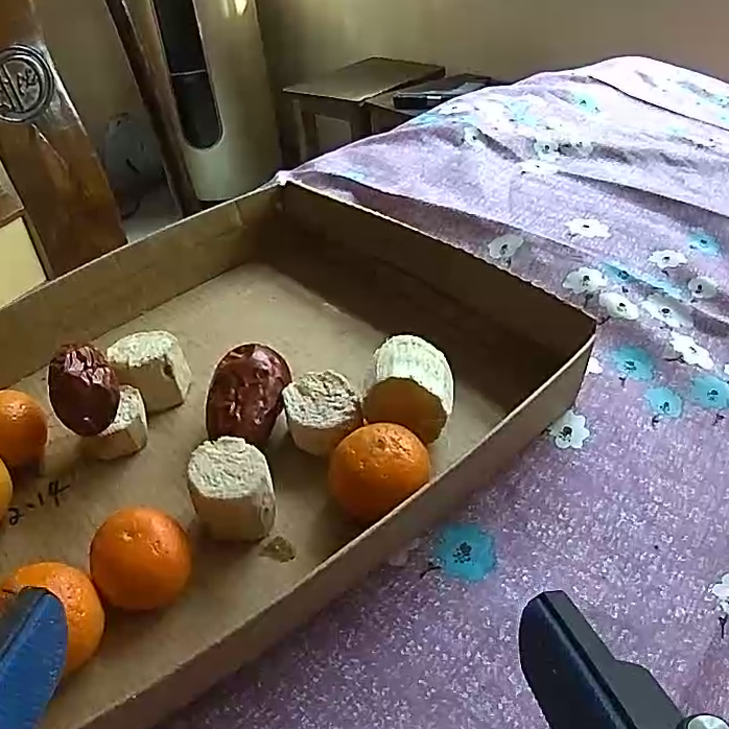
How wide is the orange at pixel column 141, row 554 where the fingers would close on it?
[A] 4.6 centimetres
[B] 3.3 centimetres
[B]
